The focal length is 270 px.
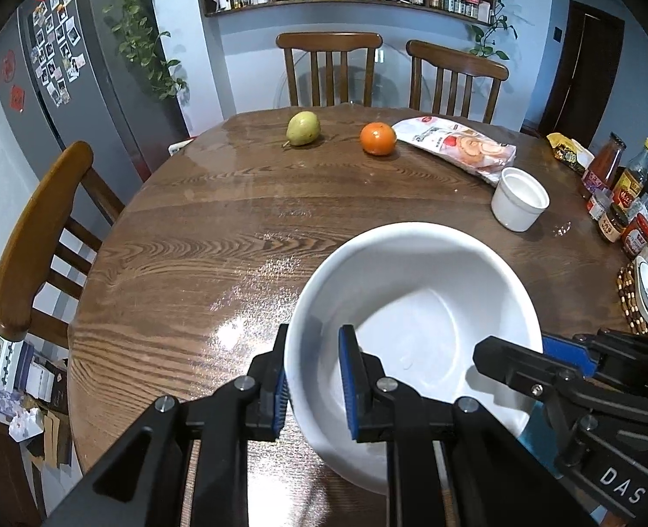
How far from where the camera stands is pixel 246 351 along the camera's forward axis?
0.238 m

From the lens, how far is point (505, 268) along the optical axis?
0.346ft

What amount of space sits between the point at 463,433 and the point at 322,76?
1345mm

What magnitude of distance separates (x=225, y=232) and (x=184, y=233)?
6.5 cm

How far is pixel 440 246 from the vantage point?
0.398ft

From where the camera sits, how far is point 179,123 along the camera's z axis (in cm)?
114.5

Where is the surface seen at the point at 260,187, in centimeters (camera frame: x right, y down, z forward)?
(-9.4, -11.2, 37.5)

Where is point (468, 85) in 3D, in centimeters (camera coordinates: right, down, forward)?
(59.5, -73.1, 78.9)

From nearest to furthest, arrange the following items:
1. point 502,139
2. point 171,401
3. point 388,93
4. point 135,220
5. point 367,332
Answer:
point 171,401, point 367,332, point 135,220, point 502,139, point 388,93

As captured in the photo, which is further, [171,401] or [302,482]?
[302,482]

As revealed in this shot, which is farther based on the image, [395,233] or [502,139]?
[502,139]

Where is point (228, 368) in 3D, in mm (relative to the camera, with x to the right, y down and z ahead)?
(-90, 100, 227)

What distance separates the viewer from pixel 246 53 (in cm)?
99.5

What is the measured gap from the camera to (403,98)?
119.7 centimetres

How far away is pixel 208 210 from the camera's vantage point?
13.86 inches

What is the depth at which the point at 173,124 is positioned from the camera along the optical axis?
3.609ft

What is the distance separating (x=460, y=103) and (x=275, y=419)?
4.382ft

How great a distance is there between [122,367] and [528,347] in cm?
35.6

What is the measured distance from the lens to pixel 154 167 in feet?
3.378

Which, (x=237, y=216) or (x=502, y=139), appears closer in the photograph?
(x=237, y=216)

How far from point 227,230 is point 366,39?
3.418 feet

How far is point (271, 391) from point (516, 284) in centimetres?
11.5

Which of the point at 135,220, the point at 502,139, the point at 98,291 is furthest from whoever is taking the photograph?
the point at 502,139
